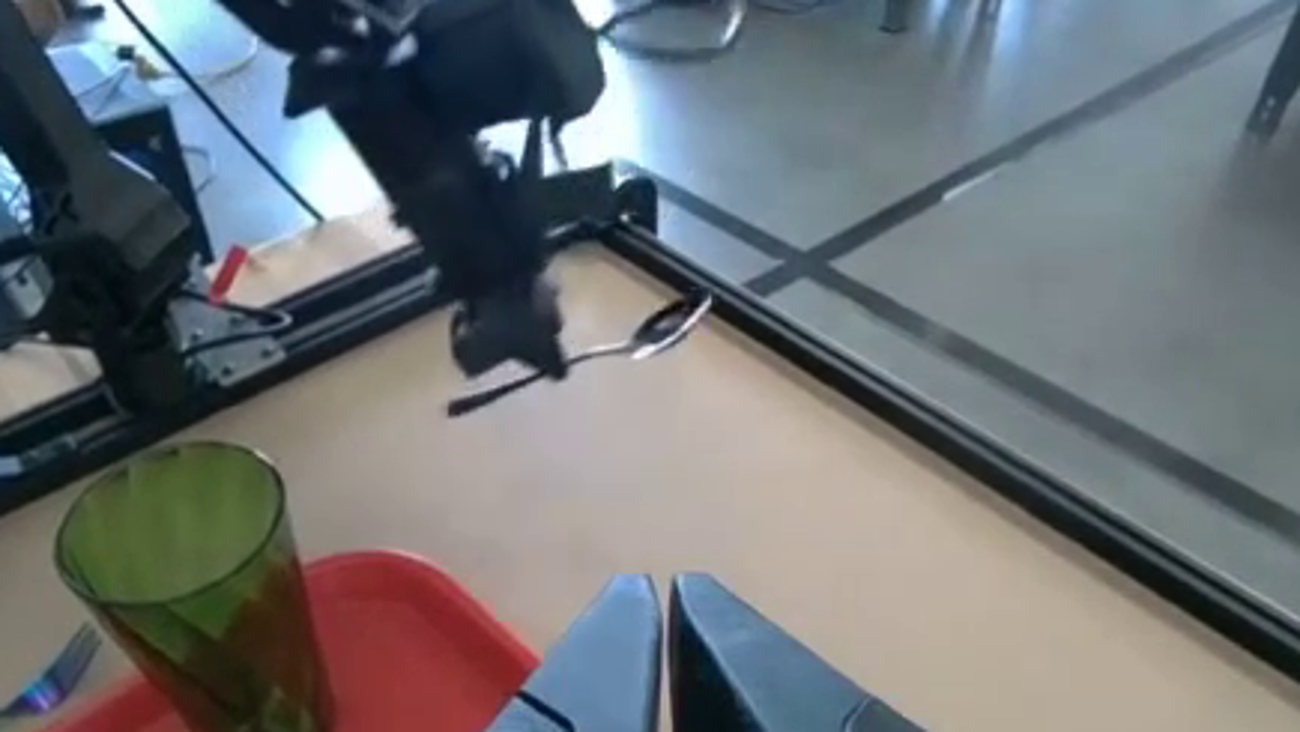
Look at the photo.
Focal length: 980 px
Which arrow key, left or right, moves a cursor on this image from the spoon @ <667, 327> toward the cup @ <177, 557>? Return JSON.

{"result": "left"}

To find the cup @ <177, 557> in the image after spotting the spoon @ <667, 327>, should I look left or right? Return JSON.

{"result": "left"}

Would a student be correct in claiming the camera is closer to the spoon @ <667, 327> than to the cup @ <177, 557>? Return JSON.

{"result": "no"}

